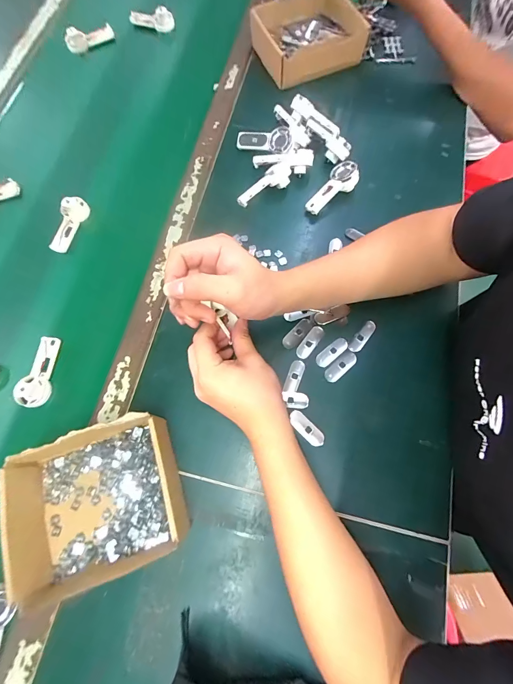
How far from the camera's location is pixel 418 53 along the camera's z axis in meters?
0.555

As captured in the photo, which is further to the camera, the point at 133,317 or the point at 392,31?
the point at 392,31

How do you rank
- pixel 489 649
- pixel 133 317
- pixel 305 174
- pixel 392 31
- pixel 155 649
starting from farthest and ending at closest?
1. pixel 392 31
2. pixel 305 174
3. pixel 133 317
4. pixel 155 649
5. pixel 489 649

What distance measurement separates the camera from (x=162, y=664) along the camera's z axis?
12.33 inches

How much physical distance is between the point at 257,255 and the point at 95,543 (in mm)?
414

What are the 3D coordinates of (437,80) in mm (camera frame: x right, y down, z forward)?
(327, -474, 553)

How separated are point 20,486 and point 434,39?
88.0 centimetres

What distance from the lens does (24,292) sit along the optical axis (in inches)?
21.26

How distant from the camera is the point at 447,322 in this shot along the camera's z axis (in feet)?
1.390

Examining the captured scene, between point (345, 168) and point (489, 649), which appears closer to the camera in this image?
point (489, 649)

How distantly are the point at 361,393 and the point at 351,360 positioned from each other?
44 mm

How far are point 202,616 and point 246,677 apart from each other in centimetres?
6.5

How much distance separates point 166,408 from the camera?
389 millimetres

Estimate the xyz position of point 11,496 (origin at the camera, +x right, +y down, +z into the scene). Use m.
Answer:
(-0.264, 0.166, 0.330)

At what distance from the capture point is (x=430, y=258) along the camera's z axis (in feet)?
1.161

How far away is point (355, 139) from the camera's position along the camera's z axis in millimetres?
503

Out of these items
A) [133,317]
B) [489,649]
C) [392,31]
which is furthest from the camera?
[392,31]

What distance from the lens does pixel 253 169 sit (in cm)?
48.8

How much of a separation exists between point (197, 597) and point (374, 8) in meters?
0.995

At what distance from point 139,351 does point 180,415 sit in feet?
0.354

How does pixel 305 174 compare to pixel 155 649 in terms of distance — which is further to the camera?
pixel 305 174

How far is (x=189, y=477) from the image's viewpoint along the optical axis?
1.201ft

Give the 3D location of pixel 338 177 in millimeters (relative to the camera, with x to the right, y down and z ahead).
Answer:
(124, -249, 462)
